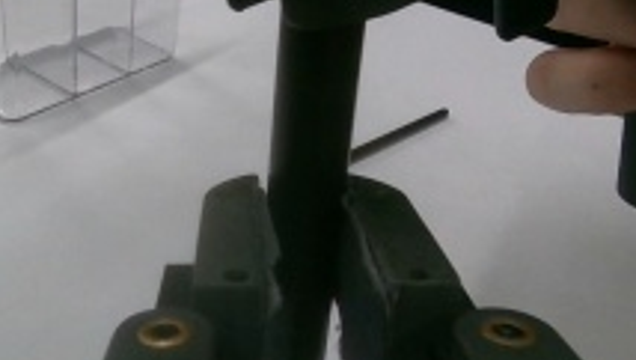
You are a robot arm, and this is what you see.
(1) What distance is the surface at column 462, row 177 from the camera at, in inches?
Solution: It's 13.7 inches away.
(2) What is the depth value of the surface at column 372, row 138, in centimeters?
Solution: Roughly 36.3 centimeters.
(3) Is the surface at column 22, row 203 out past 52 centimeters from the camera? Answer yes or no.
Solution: no
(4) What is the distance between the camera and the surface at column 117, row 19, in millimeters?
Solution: Looks like 332 millimeters.
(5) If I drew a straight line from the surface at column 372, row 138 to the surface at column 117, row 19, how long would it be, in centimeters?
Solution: ~15.2 centimeters
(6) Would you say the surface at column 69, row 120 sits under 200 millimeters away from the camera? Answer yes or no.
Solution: no
